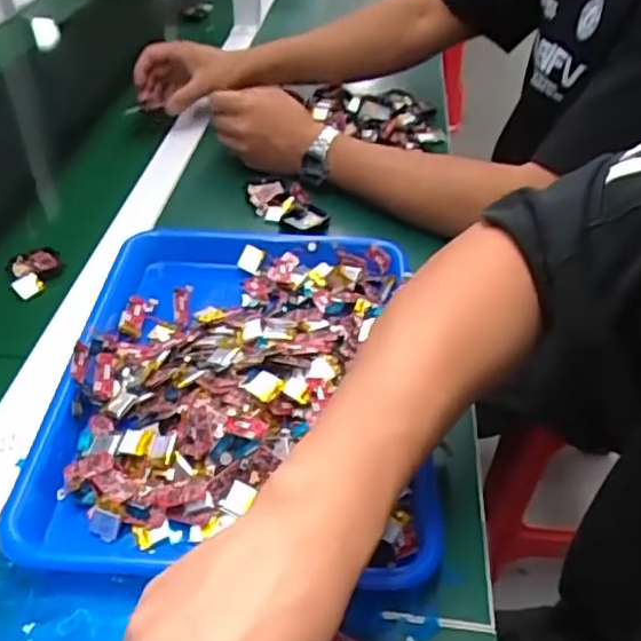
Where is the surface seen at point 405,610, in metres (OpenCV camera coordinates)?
(0.047, 0.161, 0.370)

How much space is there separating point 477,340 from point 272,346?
17.9cm

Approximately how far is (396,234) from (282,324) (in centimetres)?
19.8

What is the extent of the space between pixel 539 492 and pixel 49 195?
1.012m

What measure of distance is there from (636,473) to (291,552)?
8.39 inches

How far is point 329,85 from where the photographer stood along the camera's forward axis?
87.5 centimetres

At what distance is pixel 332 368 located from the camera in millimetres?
459

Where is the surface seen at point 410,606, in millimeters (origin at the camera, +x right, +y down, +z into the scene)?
(50, 160, 371)

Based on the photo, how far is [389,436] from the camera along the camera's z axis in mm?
305

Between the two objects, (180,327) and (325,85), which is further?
(325,85)

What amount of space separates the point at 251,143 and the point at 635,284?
462 millimetres

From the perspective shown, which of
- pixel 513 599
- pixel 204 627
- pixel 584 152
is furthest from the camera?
pixel 513 599

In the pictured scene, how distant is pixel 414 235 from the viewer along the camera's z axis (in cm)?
65.6

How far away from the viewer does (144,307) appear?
53.6 centimetres

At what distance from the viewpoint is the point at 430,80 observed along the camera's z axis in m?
0.890

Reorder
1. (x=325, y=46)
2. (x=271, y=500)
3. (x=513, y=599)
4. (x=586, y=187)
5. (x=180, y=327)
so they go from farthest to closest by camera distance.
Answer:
(x=513, y=599), (x=325, y=46), (x=180, y=327), (x=586, y=187), (x=271, y=500)

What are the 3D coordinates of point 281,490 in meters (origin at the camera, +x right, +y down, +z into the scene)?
(-0.017, 0.074, 0.288)

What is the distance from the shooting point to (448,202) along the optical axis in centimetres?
64.7

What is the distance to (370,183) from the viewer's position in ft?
2.178

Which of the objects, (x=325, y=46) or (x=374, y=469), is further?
(x=325, y=46)

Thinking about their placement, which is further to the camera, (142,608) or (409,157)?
(409,157)

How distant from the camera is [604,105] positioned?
1.922 ft

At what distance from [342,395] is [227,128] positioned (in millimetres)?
454
